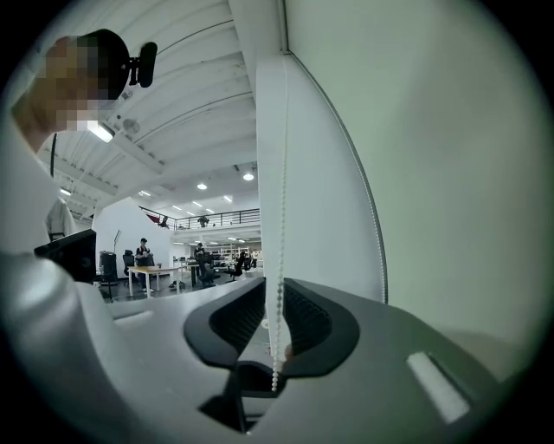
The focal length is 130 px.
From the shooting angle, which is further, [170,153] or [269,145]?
[170,153]

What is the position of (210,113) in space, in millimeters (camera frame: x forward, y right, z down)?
(1100, -724, -1127)

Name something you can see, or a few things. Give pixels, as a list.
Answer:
- chain [280,299]

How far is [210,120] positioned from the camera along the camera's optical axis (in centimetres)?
118.3

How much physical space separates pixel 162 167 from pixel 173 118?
3.210ft

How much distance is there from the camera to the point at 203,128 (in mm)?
1271

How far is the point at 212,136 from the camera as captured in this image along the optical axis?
141.0cm

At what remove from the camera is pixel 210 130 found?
51.87 inches

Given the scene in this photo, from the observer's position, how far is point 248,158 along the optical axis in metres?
1.61

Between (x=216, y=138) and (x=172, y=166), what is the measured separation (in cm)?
89.4

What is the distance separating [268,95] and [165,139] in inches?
70.48

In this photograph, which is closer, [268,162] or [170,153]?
[268,162]

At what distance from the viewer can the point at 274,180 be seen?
25.4 cm

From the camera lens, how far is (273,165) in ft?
0.86

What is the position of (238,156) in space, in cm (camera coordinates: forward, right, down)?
(160.9, -52.2, -81.1)

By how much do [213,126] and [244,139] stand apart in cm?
42.6

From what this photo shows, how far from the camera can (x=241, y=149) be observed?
1.60 m
